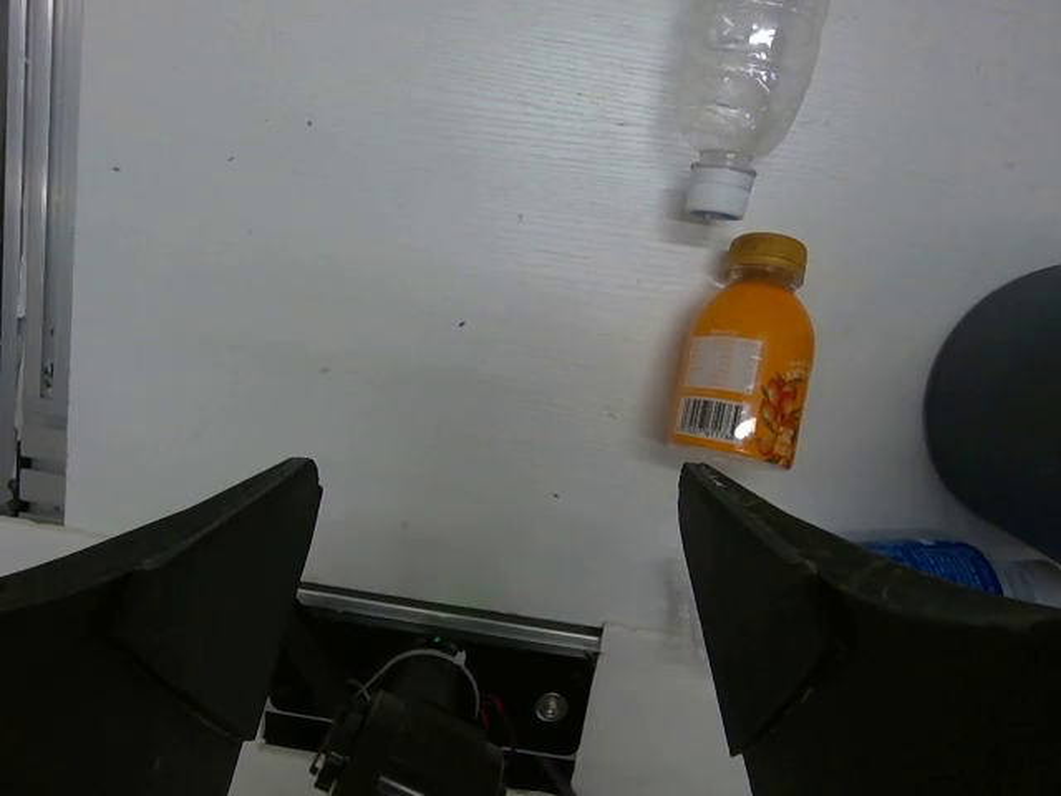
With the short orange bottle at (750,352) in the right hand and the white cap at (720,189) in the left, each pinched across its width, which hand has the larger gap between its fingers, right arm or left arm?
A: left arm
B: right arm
B
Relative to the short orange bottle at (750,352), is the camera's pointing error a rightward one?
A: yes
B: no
B
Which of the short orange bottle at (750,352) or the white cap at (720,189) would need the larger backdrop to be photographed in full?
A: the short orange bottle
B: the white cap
A
